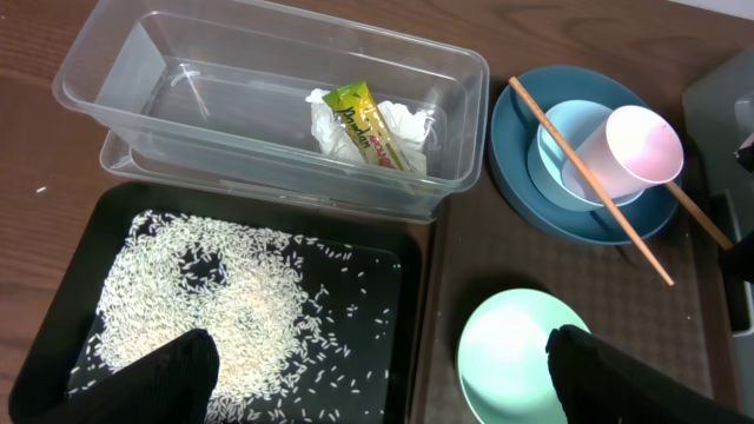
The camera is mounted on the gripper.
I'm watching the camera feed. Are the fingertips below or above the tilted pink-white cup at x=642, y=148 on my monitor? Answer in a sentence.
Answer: The fingertips appear below the tilted pink-white cup at x=642, y=148 in the photo.
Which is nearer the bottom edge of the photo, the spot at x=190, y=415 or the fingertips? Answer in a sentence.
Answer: The spot at x=190, y=415 is nearer the bottom of the photo than the fingertips.
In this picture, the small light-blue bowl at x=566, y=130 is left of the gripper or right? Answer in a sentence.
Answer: Relative to the end effector, the small light-blue bowl at x=566, y=130 falls on the right.
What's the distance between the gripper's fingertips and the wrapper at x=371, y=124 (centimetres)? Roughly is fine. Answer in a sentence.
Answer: From the fingertips, the distance to the wrapper at x=371, y=124 comes to 28 centimetres.
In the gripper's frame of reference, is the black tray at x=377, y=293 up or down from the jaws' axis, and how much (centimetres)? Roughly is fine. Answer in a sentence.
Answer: For the arm to point straight at the black tray at x=377, y=293, its up/down shift in the gripper's own frame is 15 centimetres down.
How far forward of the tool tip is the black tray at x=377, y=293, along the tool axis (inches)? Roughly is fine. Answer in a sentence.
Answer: The remaining forward travel before the fingers are even with the black tray at x=377, y=293 is 8 inches.
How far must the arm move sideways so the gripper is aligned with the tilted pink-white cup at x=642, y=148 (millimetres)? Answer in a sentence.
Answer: The lateral move that lines the hand up with the tilted pink-white cup at x=642, y=148 is 245 millimetres to the right.
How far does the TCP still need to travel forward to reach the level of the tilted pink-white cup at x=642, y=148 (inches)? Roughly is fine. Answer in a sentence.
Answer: The fingertips would draw even with the tilted pink-white cup at x=642, y=148 after a forward move of 11 inches.
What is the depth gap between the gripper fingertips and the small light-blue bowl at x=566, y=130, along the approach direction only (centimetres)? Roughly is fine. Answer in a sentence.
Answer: The gripper's remaining advance to be level with the small light-blue bowl at x=566, y=130 is 32 centimetres.
